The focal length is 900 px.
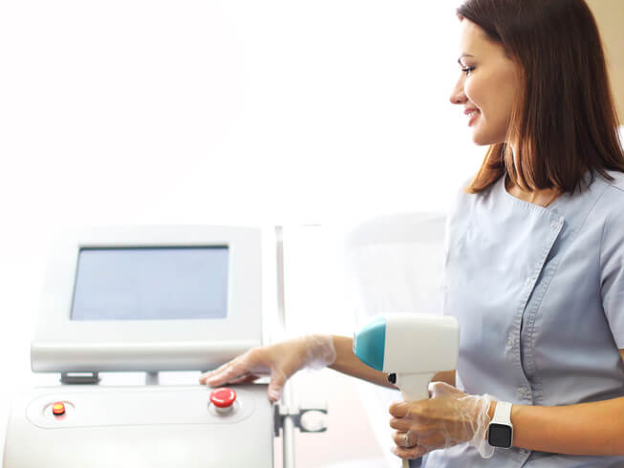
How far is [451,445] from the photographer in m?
1.15

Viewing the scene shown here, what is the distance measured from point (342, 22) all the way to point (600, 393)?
60.5 inches

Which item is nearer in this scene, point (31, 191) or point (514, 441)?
point (514, 441)

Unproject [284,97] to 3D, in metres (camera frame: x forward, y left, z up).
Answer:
(2.44, 0.08, 0.37)

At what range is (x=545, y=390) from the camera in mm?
1182

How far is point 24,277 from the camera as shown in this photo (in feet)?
7.87

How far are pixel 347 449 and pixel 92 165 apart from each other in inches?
42.2

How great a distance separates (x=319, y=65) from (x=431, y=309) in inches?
33.2

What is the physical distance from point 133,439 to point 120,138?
1.34 meters

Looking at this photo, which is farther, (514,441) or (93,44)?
(93,44)

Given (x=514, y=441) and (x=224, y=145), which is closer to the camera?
(x=514, y=441)

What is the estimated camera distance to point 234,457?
1.20 m

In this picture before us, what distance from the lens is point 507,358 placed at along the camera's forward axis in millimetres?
1187

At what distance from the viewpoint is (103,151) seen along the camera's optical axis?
2.40 metres

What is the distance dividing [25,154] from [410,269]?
1101mm

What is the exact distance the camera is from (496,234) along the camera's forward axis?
1258 mm

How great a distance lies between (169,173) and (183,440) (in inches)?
51.9

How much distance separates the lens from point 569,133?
45.6 inches

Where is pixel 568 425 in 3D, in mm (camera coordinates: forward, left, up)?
(1120, -320, -239)

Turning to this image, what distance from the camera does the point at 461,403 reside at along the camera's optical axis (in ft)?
3.74

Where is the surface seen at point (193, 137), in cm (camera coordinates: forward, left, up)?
(244, 32, 26)
